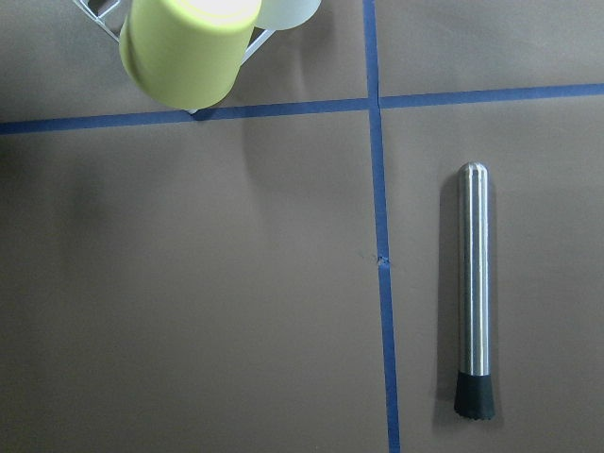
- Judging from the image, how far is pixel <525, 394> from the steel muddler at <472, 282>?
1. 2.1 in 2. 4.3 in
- 2. 4.3 in
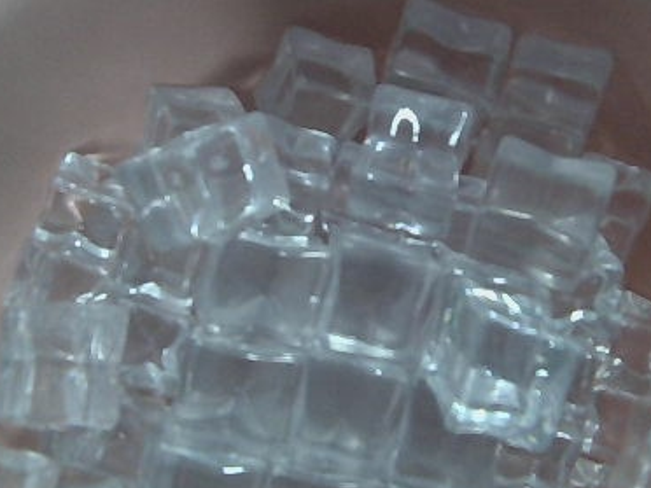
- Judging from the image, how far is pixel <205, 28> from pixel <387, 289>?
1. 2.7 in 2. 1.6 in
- 1. 2.7 in
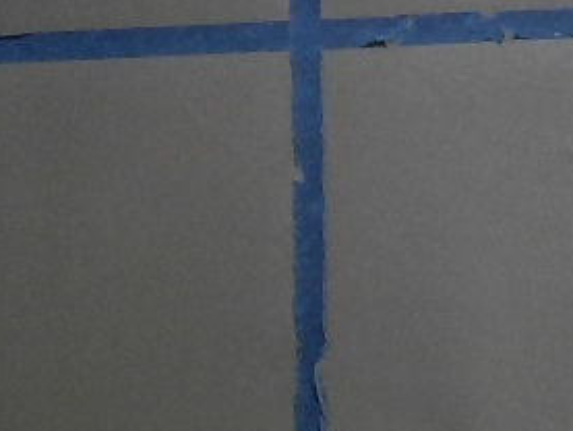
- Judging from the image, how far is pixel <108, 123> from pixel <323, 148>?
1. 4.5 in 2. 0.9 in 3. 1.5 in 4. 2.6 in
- 4. 2.6 in
